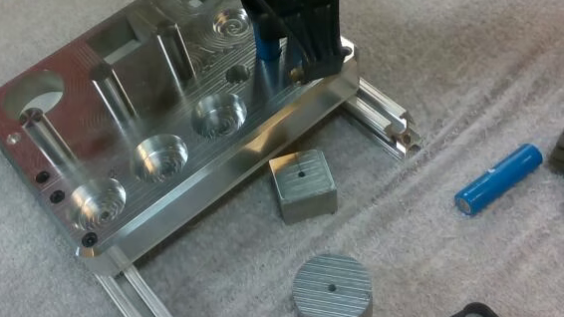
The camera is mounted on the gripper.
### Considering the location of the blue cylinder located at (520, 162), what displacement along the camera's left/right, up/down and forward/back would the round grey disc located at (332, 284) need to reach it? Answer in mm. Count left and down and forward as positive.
-134, -78, 39

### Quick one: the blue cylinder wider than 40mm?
No

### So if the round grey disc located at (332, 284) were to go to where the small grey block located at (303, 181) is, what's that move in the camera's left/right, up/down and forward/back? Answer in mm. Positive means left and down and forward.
15, -65, 43

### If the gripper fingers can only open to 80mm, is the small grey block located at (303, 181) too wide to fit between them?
No

